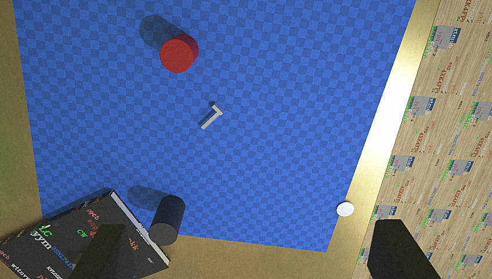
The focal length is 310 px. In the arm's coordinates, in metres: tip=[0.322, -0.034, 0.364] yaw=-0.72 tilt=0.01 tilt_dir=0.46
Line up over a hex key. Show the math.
Hex key: at (213, 116)
Going straight down, the gripper lands at: (246, 67)
Offset right in the picture ≈ -0.042 m
Offset up in the picture ≈ -0.057 m
Picture right, in the arm's axes = (cos(yaw), sin(yaw)) = (cos(-0.72), sin(-0.72)) = (0.752, -0.659)
Picture up, in the arm's axes = (-sin(yaw), cos(yaw)) = (0.659, 0.752)
Move = offset right * picture right + offset up * picture up = -0.042 * (0.752, -0.659) + (-0.057) * (0.659, 0.752) = (-0.069, -0.015) m
Goal = tip + move = (0.322, -0.034) + (-0.069, -0.015) = (0.253, -0.049) m
Length of the move = sqrt((-0.069)^2 + (-0.015)^2) = 0.071 m
Lined up to begin with (within 0.02 m)? 0.071 >= 0.02, so no
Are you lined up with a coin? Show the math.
Coin: at (345, 208)
Going straight down, the gripper lands at: (246, 67)
Offset right in the picture ≈ 0.139 m
Offset up in the picture ≈ -0.205 m
Picture right, in the arm's axes = (cos(yaw), sin(yaw)) = (cos(-0.72), sin(-0.72)) = (0.752, -0.659)
Picture up, in the arm's axes = (-sin(yaw), cos(yaw)) = (0.659, 0.752)
Move = offset right * picture right + offset up * picture up = 0.139 * (0.752, -0.659) + (-0.205) * (0.659, 0.752) = (-0.031, -0.246) m
Goal = tip + move = (0.322, -0.034) + (-0.031, -0.246) = (0.291, -0.280) m
Length of the move = sqrt((-0.031)^2 + (-0.246)^2) = 0.248 m
Lined up (within 0.02 m)? 0.248 >= 0.02, so no
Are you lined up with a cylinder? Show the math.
Cylinder: at (178, 53)
Going straight down, the gripper lands at: (246, 67)
Offset right in the picture ≈ -0.068 m
Offset up in the picture ≈ 0.026 m
Picture right, in the arm's axes = (cos(yaw), sin(yaw)) = (cos(-0.72), sin(-0.72)) = (0.752, -0.659)
Picture up, in the arm's axes = (-sin(yaw), cos(yaw)) = (0.659, 0.752)
Move = offset right * picture right + offset up * picture up = -0.068 * (0.752, -0.659) + 0.026 * (0.659, 0.752) = (-0.034, 0.064) m
Goal = tip + move = (0.322, -0.034) + (-0.034, 0.064) = (0.288, 0.030) m
Length of the move = sqrt((-0.034)^2 + 0.064^2) = 0.072 m
Lined up (within 0.02 m)? 0.072 >= 0.02, so no
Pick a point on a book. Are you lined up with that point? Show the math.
Book: at (72, 237)
Going straight down, the gripper lands at: (246, 67)
Offset right in the picture ≈ -0.260 m
Offset up in the picture ≈ -0.236 m
Picture right, in the arm's axes = (cos(yaw), sin(yaw)) = (cos(-0.72), sin(-0.72)) = (0.752, -0.659)
Picture up, in the arm's axes = (-sin(yaw), cos(yaw)) = (0.659, 0.752)
Move = offset right * picture right + offset up * picture up = -0.260 * (0.752, -0.659) + (-0.236) * (0.659, 0.752) = (-0.351, -0.006) m
Goal = tip + move = (0.322, -0.034) + (-0.351, -0.006) = (-0.029, -0.040) m
Length of the move = sqrt((-0.351)^2 + (-0.006)^2) = 0.351 m
Lined up (within 0.02 m)? 0.351 >= 0.02, so no
